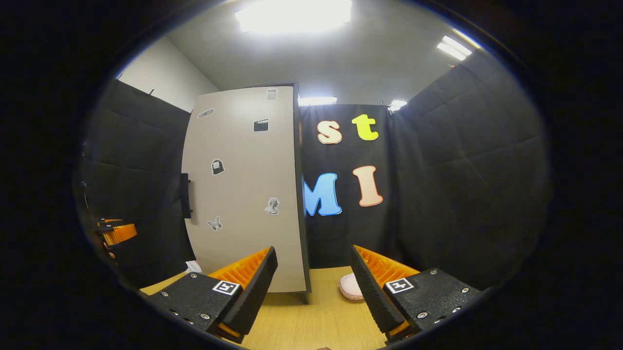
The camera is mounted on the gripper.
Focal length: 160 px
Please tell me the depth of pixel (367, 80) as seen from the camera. Roughly 190.4 centimetres from the viewpoint.
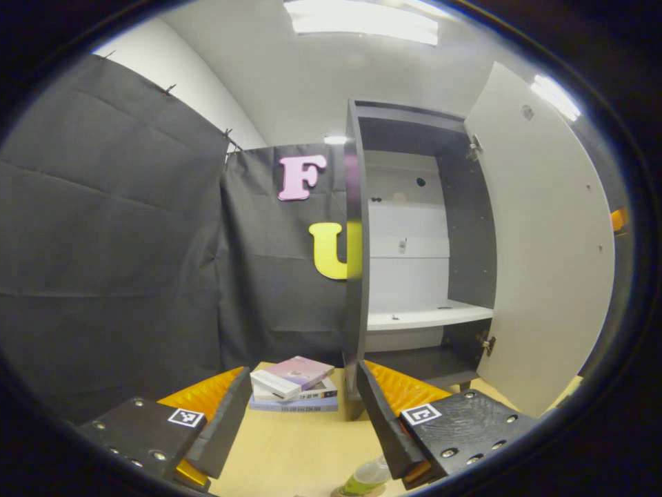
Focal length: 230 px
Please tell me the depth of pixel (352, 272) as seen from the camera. Roughly 57.3 centimetres from the viewpoint.
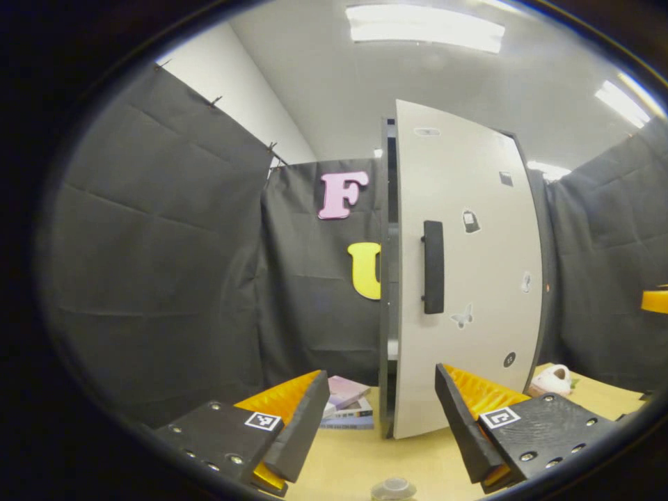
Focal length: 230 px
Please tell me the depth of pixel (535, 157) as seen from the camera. Roughly 175.5 centimetres from the viewpoint.
